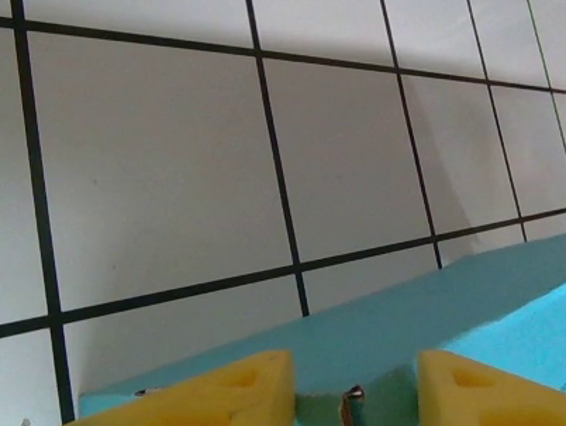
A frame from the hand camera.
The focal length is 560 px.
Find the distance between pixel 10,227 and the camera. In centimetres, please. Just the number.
18.5
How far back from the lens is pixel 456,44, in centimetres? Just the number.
36.4
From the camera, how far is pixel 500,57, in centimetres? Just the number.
39.9
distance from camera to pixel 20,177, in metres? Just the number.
0.189
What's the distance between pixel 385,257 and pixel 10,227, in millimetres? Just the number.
170
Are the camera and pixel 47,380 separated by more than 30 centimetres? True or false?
false
